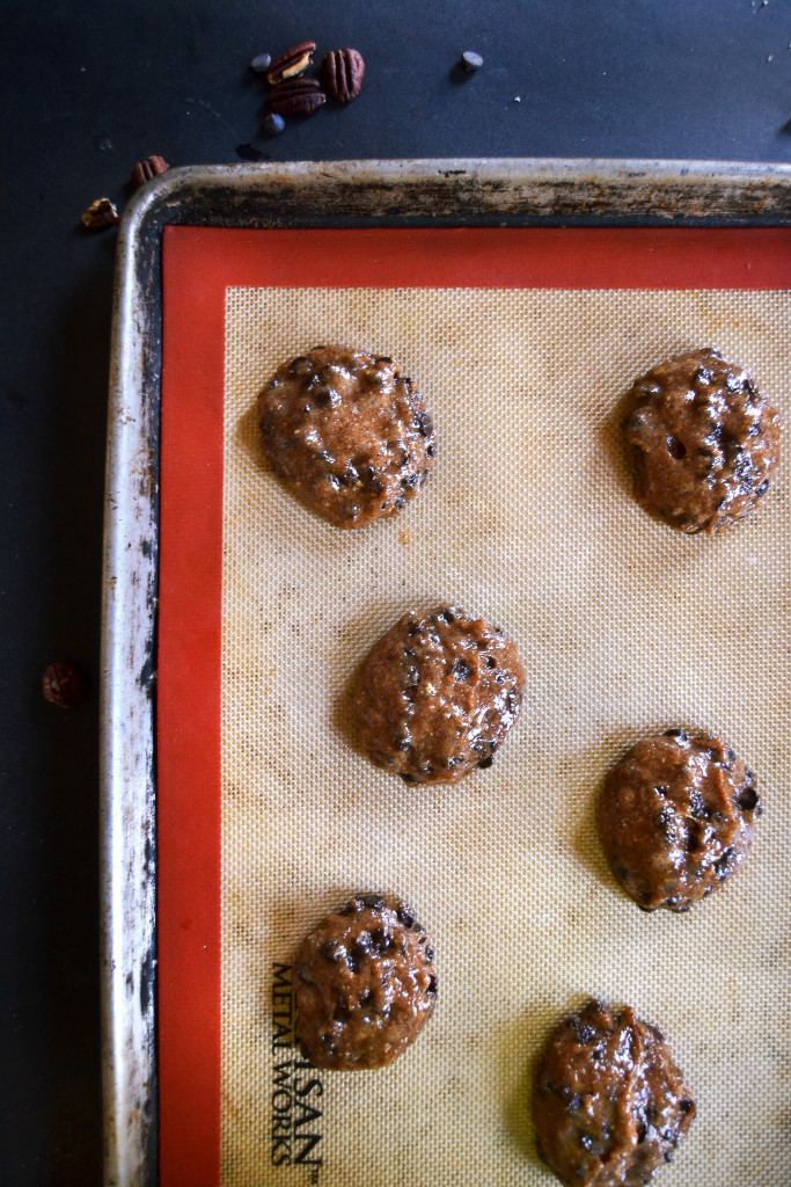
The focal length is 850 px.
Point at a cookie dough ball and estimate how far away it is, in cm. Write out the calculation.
Position in the image: (346, 435)
Edge pixels: (287, 363), (403, 503)
Span in the image = √((403 − 287)² + (503 − 363)²) = 182 px
Physical span ≈ 5.9 cm
Depth = focal length × physical span ÷ span in the image = 850 × 5.9 ÷ 182 = 27.6 cm
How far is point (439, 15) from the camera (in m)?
0.311
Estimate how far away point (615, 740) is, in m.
0.287
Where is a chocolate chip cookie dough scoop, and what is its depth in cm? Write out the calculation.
Position in the image: (700, 442)
Edge pixels: (688, 354), (711, 532)
Span in the image = √((711 − 688)² + (532 − 354)²) = 179 px
Physical span ≈ 5.8 cm
Depth = focal length × physical span ÷ span in the image = 850 × 5.8 ÷ 179 = 27.5 cm
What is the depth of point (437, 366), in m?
0.288
